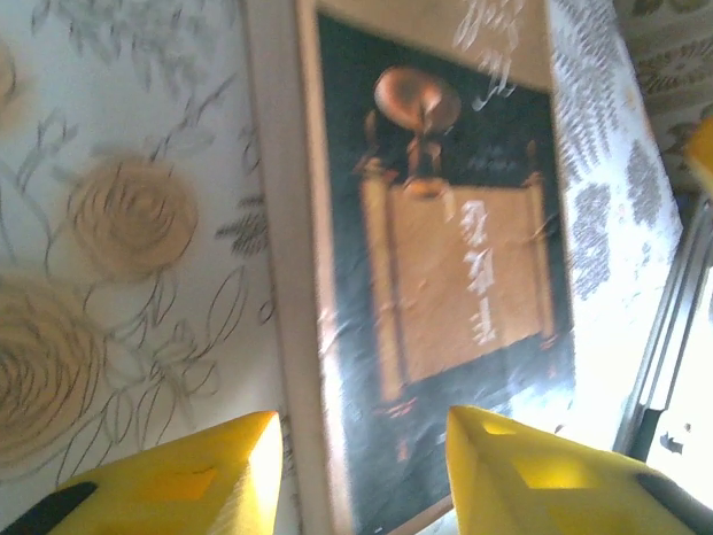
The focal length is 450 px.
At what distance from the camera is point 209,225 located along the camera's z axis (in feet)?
0.37

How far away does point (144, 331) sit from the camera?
0.10 metres

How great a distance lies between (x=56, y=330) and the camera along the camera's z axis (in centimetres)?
9.0

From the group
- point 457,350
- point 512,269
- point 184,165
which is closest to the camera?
point 184,165

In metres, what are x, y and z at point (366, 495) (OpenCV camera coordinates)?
(0.003, 0.061, 0.119)

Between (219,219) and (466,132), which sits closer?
(219,219)

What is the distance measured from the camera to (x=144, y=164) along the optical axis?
102 mm

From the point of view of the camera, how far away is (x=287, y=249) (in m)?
0.12

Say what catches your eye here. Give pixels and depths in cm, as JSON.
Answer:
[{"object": "book", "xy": [446, 255], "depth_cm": 14.2}]

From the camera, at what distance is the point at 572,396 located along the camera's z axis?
0.646 feet

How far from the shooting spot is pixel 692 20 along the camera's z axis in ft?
1.00

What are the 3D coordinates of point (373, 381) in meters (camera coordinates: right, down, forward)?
(0.005, 0.031, 0.121)

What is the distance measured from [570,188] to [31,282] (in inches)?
9.12

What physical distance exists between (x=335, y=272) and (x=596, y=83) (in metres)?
0.23

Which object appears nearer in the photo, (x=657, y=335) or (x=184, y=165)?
(x=184, y=165)

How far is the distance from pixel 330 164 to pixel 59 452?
0.09m

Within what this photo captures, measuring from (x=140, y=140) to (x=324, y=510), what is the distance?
104 millimetres

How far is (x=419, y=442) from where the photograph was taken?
133 mm
